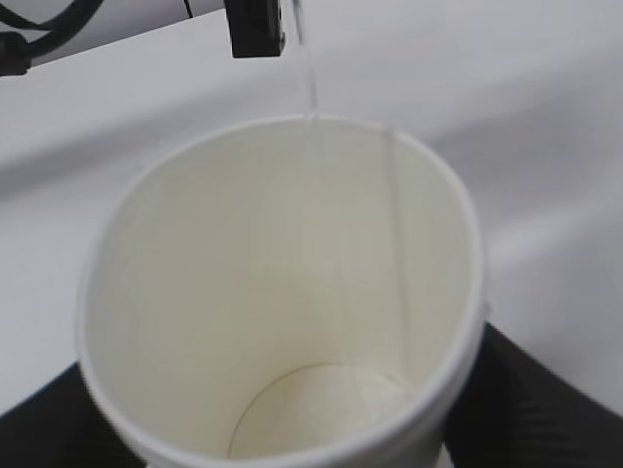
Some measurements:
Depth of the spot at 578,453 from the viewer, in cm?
6.8 cm

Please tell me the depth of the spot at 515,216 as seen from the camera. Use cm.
27.6 cm

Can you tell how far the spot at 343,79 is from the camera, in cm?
45.2 cm

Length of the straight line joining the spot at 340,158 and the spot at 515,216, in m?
0.182 m

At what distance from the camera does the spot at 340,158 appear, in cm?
12.1 cm

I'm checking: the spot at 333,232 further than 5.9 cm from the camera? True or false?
True

